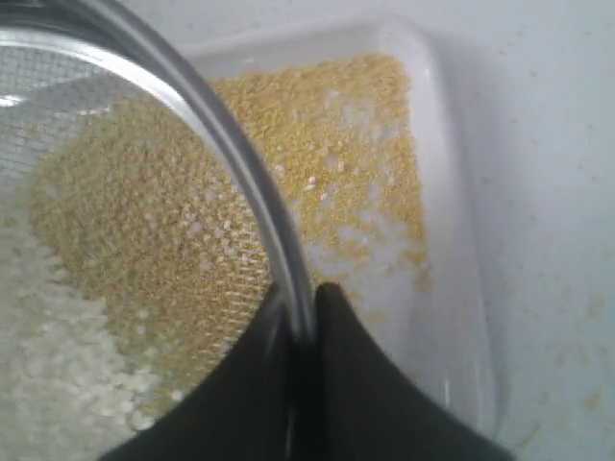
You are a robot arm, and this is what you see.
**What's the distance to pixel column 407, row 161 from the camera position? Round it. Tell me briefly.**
From the lens, pixel column 407, row 161 is about 20 centimeters away.

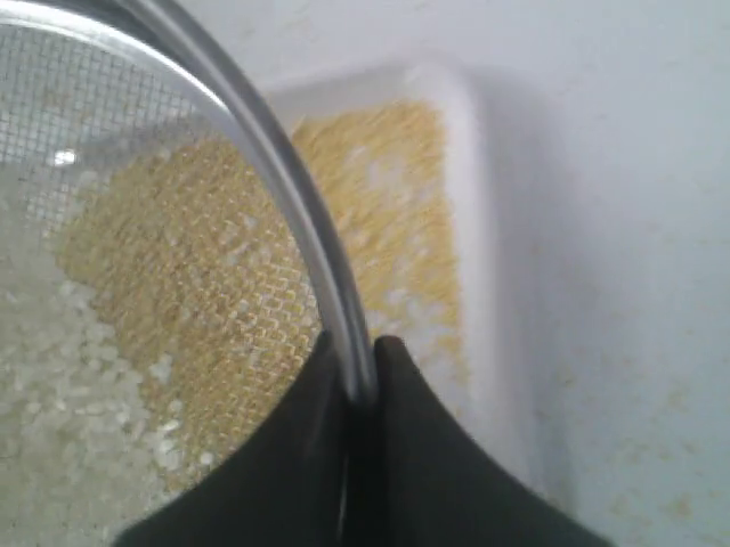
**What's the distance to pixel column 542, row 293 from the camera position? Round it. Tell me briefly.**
From the lens, pixel column 542, row 293 is about 19 centimeters away.

